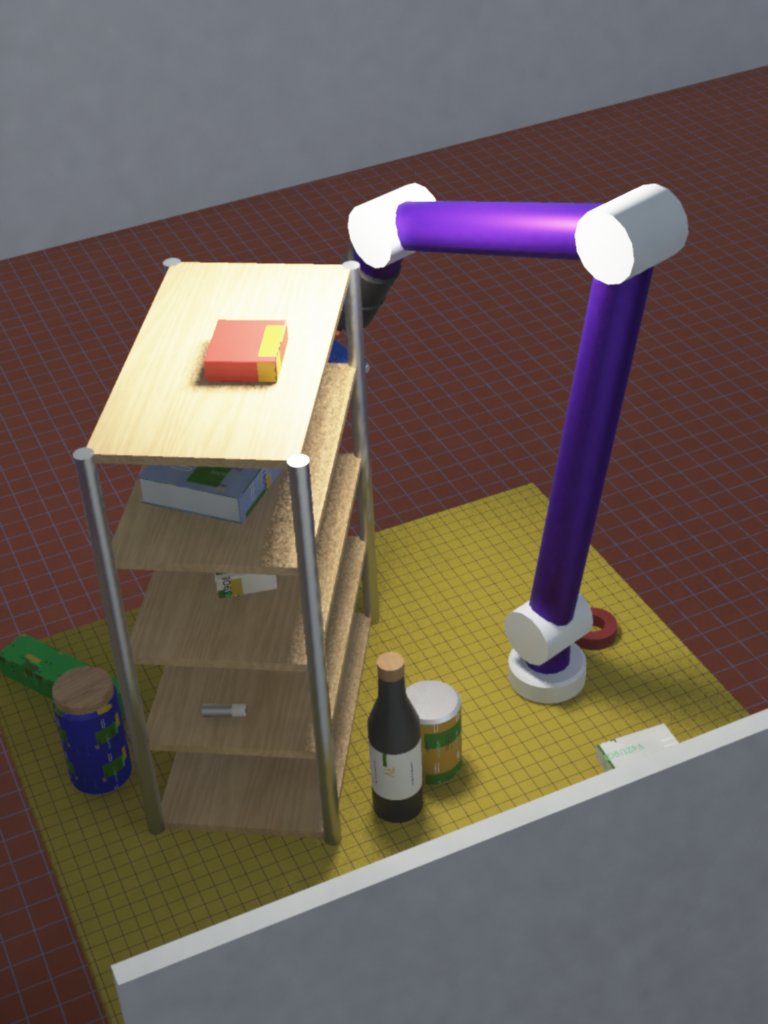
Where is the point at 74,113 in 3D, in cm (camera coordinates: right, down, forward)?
(-87.1, -112.2, 431.6)

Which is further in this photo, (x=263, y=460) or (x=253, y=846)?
(x=253, y=846)

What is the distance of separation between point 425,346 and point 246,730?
92.73 inches

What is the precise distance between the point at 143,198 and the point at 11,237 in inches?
16.02

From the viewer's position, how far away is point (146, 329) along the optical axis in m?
1.666

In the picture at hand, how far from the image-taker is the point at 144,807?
5.837 ft

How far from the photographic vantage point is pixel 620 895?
1.402 metres

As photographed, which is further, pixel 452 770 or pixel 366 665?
pixel 366 665

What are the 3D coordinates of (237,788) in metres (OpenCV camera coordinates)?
(-0.176, 0.332, 1.841)

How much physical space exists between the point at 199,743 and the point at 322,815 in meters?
0.166

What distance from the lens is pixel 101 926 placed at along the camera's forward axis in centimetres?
170.1

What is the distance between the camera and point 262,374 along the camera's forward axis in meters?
1.564

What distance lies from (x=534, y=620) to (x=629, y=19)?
11.925ft

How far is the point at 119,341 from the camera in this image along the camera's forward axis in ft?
13.311

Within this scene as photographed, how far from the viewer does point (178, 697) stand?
5.838ft

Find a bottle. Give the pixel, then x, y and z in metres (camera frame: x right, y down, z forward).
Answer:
(394, 746), at (0.012, 0.264, 1.724)

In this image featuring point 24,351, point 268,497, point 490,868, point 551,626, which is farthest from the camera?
point 24,351

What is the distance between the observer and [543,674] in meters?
1.941

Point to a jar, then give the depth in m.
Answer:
(91, 730), 1.785 m
